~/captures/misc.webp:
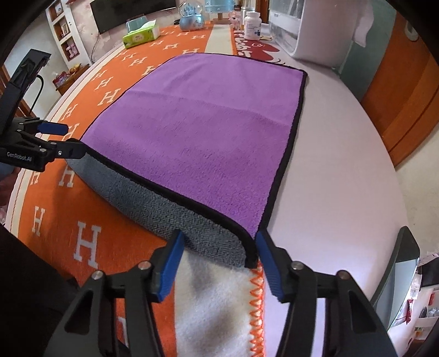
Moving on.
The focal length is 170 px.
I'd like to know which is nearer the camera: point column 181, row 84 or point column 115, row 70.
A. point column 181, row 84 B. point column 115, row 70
A.
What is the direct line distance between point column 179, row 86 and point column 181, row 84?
1.0 centimetres
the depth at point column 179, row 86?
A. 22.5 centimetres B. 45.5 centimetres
A.
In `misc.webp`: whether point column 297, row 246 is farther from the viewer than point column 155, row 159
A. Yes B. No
B.
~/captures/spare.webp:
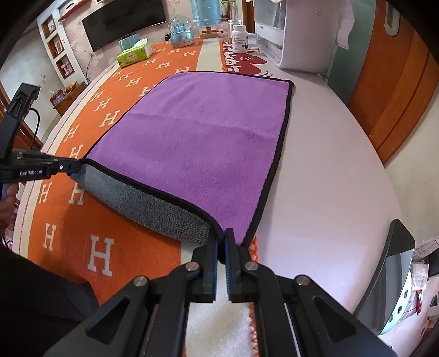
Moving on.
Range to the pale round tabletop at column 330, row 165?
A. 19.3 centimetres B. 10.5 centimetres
A.
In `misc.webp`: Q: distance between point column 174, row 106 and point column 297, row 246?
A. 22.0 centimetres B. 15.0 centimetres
A.
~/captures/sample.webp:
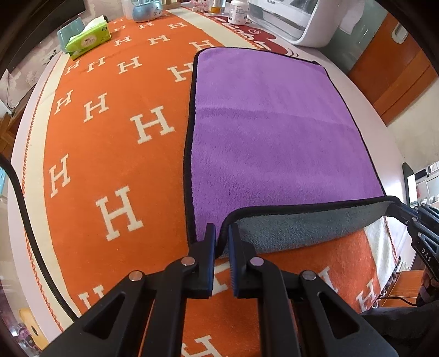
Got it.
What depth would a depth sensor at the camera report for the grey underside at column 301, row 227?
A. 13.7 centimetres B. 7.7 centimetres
A.
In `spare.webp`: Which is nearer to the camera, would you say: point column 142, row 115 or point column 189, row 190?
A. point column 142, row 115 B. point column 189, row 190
B.
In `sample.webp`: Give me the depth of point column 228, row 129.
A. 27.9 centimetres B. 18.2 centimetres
B.
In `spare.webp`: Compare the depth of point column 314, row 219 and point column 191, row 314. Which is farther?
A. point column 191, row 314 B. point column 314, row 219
B.
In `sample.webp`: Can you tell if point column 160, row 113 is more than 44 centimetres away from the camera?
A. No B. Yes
A.
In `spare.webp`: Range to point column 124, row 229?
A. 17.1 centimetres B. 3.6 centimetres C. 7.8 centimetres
A.
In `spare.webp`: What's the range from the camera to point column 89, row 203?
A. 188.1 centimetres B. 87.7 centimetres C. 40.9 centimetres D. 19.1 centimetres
D.
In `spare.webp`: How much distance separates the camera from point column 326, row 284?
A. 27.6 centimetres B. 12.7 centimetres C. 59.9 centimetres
B.
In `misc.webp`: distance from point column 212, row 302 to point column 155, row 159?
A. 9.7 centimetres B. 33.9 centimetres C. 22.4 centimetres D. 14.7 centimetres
D.
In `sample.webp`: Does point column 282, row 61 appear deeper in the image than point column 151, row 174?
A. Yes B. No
A.
